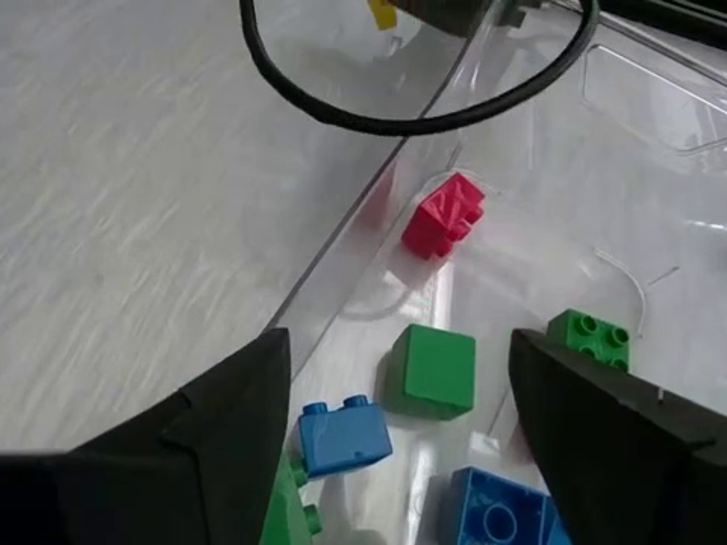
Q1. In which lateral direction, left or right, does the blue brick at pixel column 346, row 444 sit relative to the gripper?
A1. left

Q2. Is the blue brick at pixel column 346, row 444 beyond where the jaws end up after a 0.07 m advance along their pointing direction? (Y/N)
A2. N

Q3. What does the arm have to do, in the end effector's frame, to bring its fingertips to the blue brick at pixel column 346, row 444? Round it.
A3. left: 1 cm / down: 7 cm / forward: 5 cm

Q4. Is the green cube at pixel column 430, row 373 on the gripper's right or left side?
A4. right

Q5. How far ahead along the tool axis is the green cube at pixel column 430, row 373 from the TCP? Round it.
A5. 8 cm

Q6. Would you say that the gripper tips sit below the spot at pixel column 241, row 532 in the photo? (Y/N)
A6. N

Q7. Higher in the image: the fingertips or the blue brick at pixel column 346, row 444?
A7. the fingertips

